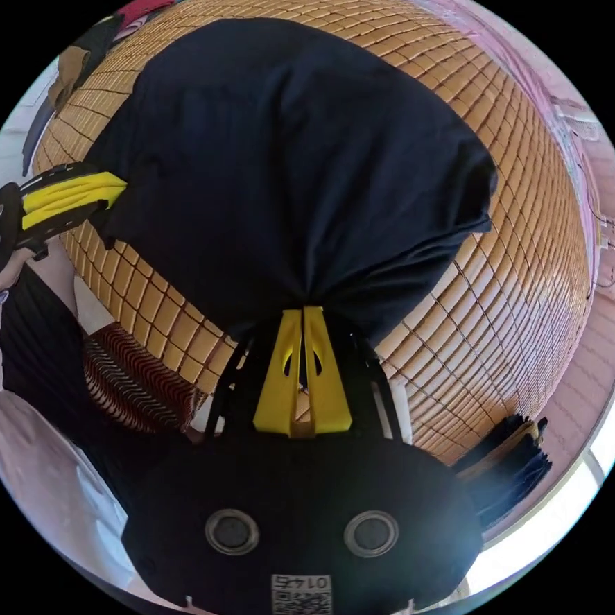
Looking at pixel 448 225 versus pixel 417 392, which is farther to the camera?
pixel 417 392

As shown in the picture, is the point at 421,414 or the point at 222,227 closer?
the point at 222,227

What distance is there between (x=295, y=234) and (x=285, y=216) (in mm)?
17

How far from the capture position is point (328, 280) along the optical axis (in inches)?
6.38

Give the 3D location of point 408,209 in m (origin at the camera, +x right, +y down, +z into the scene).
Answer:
(0.087, -0.084, 0.141)

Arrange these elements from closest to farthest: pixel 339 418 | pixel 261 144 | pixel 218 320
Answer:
pixel 339 418, pixel 261 144, pixel 218 320

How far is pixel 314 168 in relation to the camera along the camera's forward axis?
0.131m

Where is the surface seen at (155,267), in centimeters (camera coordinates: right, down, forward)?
(-16.0, -4.2, 16.4)

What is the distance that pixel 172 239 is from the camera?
15.1 cm

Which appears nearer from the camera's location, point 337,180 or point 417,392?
point 337,180

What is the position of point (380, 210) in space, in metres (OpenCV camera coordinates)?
(0.060, -0.078, 0.140)

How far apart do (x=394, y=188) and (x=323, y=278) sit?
9.9 centimetres

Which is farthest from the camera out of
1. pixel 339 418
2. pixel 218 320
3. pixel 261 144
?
pixel 218 320

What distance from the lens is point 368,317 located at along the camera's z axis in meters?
0.167

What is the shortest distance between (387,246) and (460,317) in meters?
0.138

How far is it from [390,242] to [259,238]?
110 millimetres

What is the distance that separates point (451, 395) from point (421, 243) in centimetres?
23.8

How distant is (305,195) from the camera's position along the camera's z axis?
140 mm

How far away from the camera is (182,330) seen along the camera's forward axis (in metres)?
0.187

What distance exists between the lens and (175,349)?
0.636 feet

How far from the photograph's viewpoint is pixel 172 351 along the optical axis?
195mm

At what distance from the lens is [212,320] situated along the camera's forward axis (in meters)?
0.182

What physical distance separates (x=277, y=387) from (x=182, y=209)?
17.3cm
